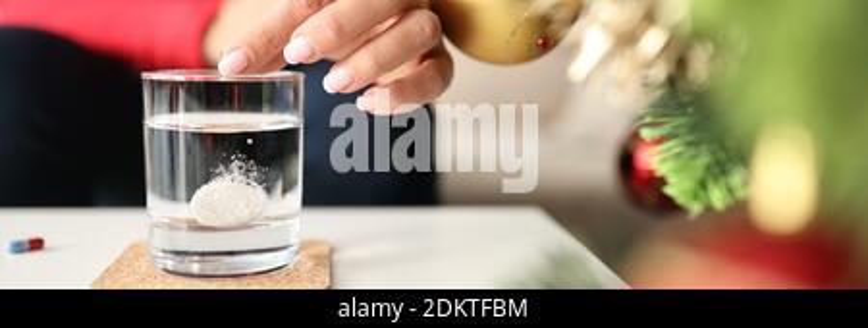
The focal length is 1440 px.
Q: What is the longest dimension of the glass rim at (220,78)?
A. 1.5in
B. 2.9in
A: B.
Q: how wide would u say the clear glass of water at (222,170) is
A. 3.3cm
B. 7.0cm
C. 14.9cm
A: B.
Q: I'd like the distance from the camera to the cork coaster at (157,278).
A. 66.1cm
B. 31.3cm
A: A.
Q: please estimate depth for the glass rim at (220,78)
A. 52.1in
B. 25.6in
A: B.
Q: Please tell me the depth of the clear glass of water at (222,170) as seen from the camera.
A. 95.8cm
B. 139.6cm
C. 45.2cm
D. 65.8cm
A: D.
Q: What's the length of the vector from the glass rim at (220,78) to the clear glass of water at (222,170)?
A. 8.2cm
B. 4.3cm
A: B.
